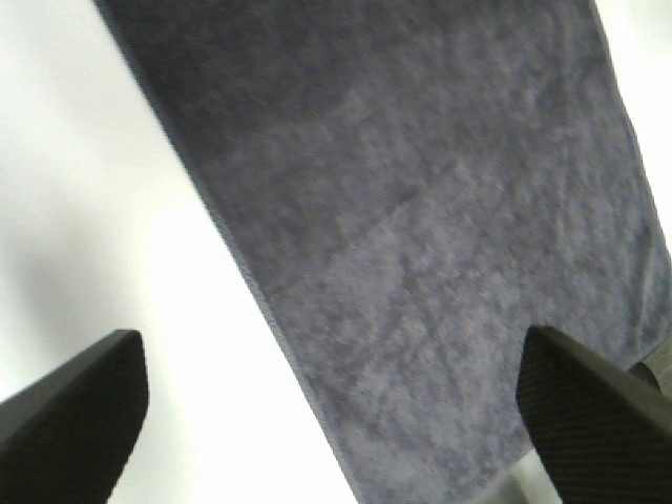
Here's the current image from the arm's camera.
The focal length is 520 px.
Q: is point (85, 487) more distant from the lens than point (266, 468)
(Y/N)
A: N
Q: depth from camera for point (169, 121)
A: 27.6 cm
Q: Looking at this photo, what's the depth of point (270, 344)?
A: 30.2 cm
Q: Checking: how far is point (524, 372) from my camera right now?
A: 12.0 cm
